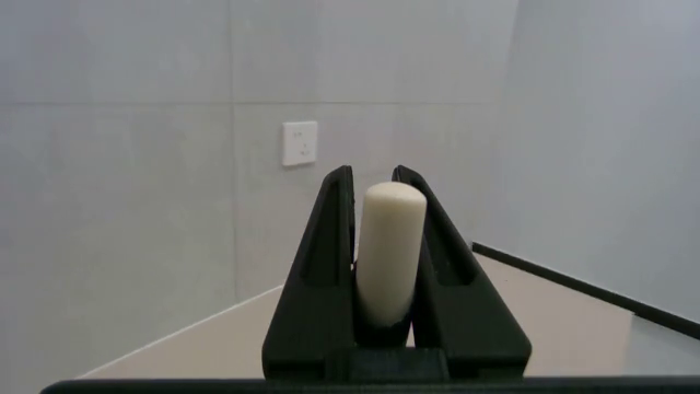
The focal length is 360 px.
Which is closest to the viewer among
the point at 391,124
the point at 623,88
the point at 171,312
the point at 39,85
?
the point at 39,85

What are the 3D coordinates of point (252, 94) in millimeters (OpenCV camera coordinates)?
(-155, -179, 590)

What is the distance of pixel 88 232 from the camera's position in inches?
18.46

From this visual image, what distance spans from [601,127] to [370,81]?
94.7 cm

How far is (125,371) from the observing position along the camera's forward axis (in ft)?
1.728

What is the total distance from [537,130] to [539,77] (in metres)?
0.191

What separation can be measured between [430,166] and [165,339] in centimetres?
82.5

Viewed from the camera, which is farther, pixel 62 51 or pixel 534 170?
pixel 534 170

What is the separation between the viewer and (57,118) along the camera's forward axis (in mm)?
415

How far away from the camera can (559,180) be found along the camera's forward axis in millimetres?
1315

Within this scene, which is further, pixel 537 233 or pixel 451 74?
pixel 537 233

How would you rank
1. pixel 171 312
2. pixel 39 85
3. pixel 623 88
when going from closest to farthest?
1. pixel 39 85
2. pixel 171 312
3. pixel 623 88

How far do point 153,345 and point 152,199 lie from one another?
24.5 cm

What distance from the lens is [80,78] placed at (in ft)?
1.380

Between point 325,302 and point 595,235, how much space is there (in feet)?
5.083

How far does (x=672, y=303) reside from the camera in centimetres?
126.8

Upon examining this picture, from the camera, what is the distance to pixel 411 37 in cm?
85.9

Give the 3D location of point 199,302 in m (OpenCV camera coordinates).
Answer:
(-0.255, 0.174, 0.620)

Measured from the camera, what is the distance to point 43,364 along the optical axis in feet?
1.547

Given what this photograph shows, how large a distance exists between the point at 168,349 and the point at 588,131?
55.83 inches

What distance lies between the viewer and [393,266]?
0.075 metres

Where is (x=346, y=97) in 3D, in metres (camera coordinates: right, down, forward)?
(0.001, -0.222, 0.752)

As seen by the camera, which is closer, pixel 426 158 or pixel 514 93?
pixel 426 158
